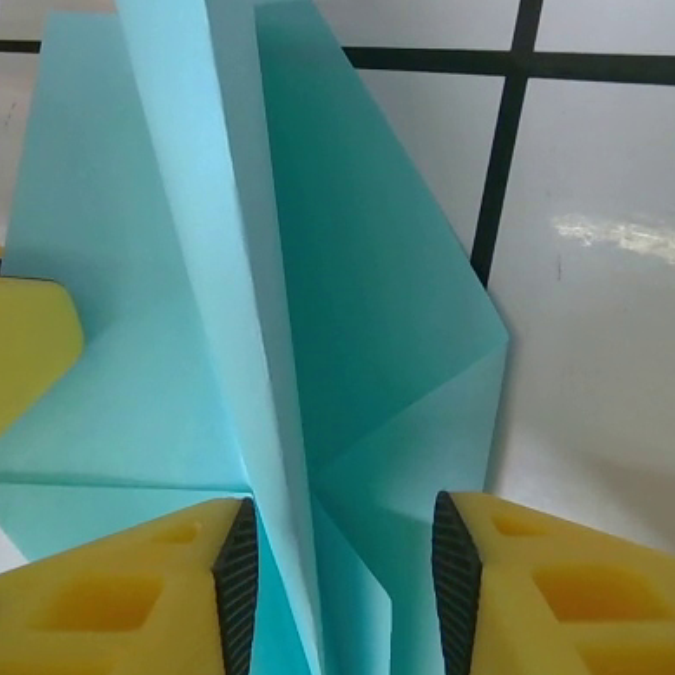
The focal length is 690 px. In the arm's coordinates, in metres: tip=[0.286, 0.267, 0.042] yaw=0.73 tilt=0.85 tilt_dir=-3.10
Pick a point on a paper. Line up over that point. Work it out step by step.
Paper: at (334, 396)
Where the gripper would land: (461, 485)
Error right in the image ≈ -0.025 m
Error up in the image ≈ 0.014 m
Image right, in the arm's axes = (cos(yaw), sin(yaw)) = (cos(0.73), sin(0.73)) = (0.745, 0.667)
Image up, in the arm's axes = (-sin(yaw), cos(yaw)) = (-0.667, 0.745)
Move = error right * image right + error up * image up = -0.025 * (0.745, 0.667) + 0.014 * (-0.667, 0.745) = (-0.028, -0.006) m
Goal = tip + move = (0.286, 0.267) + (-0.028, -0.006) = (0.258, 0.261) m
Length of the move = sqrt((-0.028)^2 + (-0.006)^2) = 0.029 m
Lined up already (within 0.02 m)? 0.029 >= 0.02, so no
